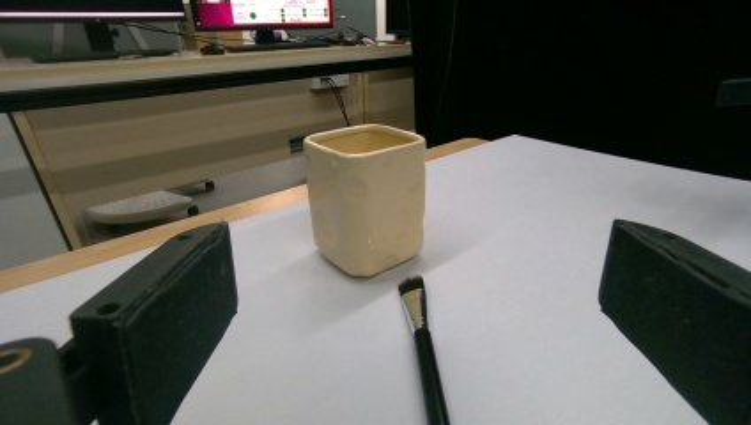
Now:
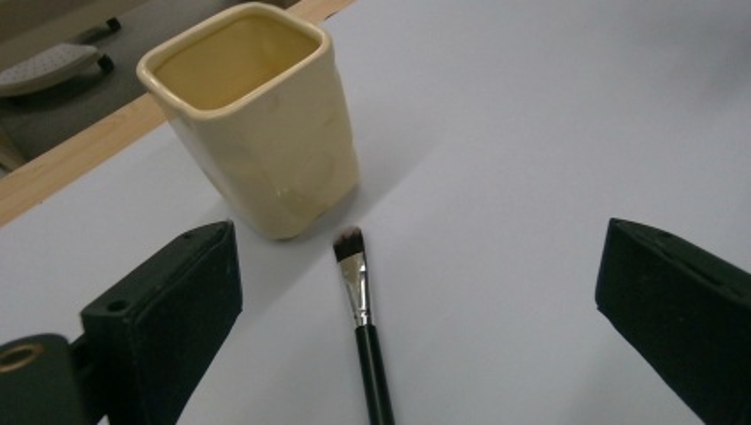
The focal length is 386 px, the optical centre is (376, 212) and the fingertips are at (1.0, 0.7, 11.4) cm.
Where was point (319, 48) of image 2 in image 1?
[417, 141]
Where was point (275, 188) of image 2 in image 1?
[368, 224]
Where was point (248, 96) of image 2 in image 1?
[374, 152]
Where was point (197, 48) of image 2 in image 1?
[336, 140]
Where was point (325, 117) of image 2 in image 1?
[411, 184]
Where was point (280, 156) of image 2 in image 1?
[379, 200]
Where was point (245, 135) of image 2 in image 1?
[367, 175]
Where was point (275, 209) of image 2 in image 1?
[361, 244]
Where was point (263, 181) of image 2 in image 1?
[363, 213]
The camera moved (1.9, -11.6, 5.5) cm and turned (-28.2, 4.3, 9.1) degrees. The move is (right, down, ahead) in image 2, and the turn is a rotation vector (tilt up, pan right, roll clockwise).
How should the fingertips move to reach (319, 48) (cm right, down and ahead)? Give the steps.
Match in image 1: (417, 141)
Lens distortion: small
Corrected for the turn = (417, 141) rotated by (28.2, -4.3, -9.1) degrees = (362, -100)
Shift in y = -100 − 48 = -148 px
Pixels from centre = -100 − 212 = -312 px
Depth = (focal length × move down − pixels from centre × move ahead) ÷ shift = (386 × (-11.6) − (-312) × 5.5) ÷ (-148) = (-4477.6 − (-1716)) ÷ (-148) = -2761.6 ÷ (-148) = 18.7 cm
Right of the camera = (x − centre x) × depth ÷ focal length = (319 − 376) × 18.7 ÷ 386 = -2.8 cm
Down from the camera = (y − centre y) × depth ÷ focal length = (48 − 212) × 18.7 ÷ 386 = -7.9 cm
From the fingertips = (right, down, depth) − fingertips = (-2.8, -7.9, 18.7) − (1.0, 0.7, 11.4) = (-3.8, -8.6, 7.3) cm
Between the fingers? no
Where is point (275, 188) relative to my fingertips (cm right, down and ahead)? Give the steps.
Match in image 1: (368, 224)
Lens distortion: small
Corrected for the turn = (368, 224) rotated by (28.2, -4.3, -9.1) degrees = (321, 25)
Shift in y = 25 − 188 = -163 px
Pixels from centre = 25 − 212 = -187 px
Depth = (focal length × move down − pixels from centre × move ahead) ÷ shift = (386 × (-11.6) − (-187) × 5.5) ÷ (-163) = (-4477.6 − (-1028.5)) ÷ (-163) = -3449.1 ÷ (-163) = 21.2 cm
Right of the camera = (x − centre x) × depth ÷ focal length = (275 − 376) × 21.2 ÷ 386 = -5.5 cm
Down from the camera = (y − centre y) × depth ÷ focal length = (188 − 212) × 21.2 ÷ 386 = -1.3 cm
From the fingertips = (right, down, depth) − fingertips = (-5.5, -1.3, 21.2) − (1.0, 0.7, 11.4) = (-6.5, -2.0, 9.8) cm
Between the fingers? no
